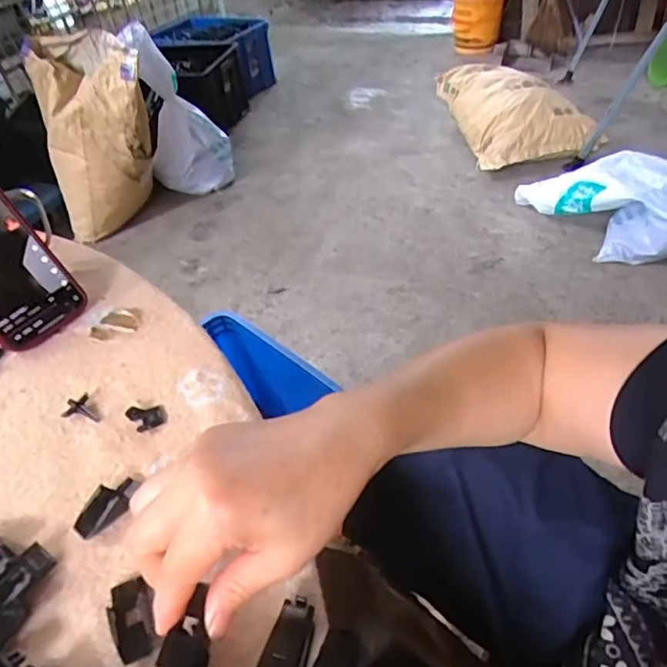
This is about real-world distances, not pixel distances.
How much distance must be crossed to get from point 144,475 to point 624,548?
353 mm

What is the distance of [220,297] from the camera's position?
4.982 feet

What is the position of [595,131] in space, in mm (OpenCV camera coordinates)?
(1189, -917, 2456)

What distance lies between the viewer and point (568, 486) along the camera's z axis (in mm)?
404

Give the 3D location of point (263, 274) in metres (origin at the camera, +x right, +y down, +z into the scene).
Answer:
(-0.200, -0.169, 1.551)

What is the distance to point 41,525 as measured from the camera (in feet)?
1.055

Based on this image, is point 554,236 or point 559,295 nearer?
point 559,295

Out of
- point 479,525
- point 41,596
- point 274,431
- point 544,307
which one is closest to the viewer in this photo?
point 274,431

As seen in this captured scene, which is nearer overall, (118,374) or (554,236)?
(118,374)

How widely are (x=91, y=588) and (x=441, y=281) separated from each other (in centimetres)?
139.5

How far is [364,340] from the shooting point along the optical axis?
143.6cm

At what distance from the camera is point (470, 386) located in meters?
0.335

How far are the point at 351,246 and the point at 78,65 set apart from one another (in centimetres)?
85.9

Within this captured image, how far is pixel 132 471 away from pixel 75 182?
1416 millimetres

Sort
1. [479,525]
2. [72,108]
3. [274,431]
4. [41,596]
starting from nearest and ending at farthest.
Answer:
1. [274,431]
2. [41,596]
3. [479,525]
4. [72,108]

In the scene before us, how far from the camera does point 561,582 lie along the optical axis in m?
0.404

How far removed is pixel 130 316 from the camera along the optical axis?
447mm

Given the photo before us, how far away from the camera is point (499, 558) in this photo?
40.6cm

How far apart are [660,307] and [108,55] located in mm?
1648

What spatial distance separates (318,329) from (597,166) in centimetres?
122.0

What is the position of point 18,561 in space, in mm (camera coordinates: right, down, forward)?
(-174, 126, 299)

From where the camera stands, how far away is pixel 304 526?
0.240 metres

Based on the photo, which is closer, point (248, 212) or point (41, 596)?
point (41, 596)
